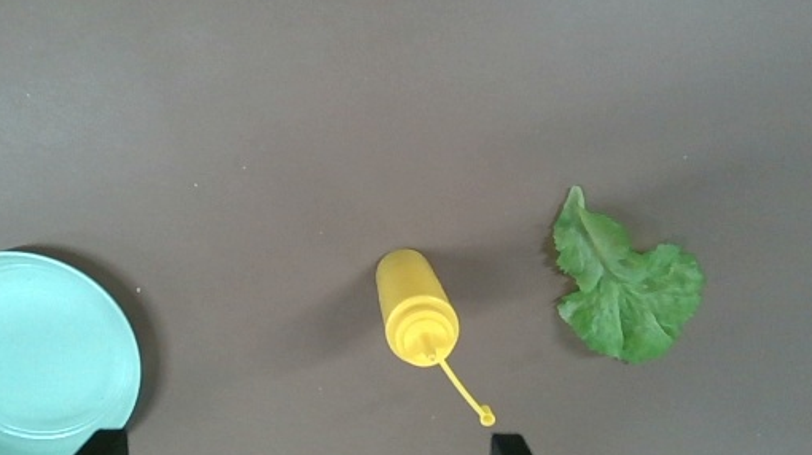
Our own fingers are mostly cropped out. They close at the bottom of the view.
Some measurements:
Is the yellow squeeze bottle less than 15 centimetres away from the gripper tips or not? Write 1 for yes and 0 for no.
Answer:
0
